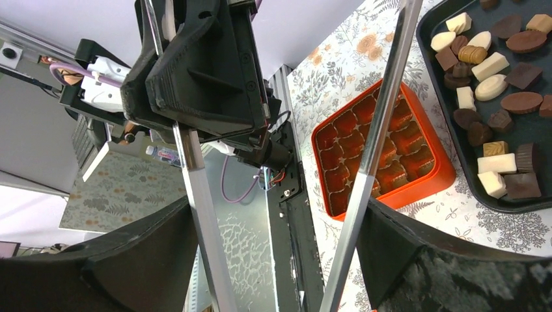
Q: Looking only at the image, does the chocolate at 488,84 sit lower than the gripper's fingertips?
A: No.
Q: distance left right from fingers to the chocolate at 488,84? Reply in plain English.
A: Just about 10.8 in right.
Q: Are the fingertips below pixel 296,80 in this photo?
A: Yes.
